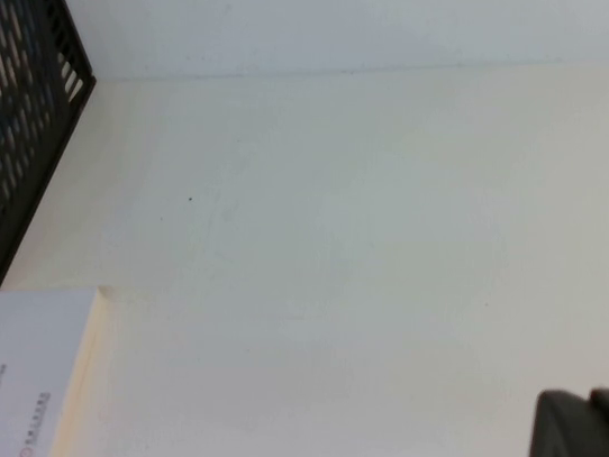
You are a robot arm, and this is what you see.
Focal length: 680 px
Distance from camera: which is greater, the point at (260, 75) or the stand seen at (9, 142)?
the point at (260, 75)
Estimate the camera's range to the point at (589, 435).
9.5 cm
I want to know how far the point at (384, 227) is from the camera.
47.8 cm
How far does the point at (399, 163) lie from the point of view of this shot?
52.3 cm
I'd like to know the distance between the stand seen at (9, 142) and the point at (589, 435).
47.8 cm
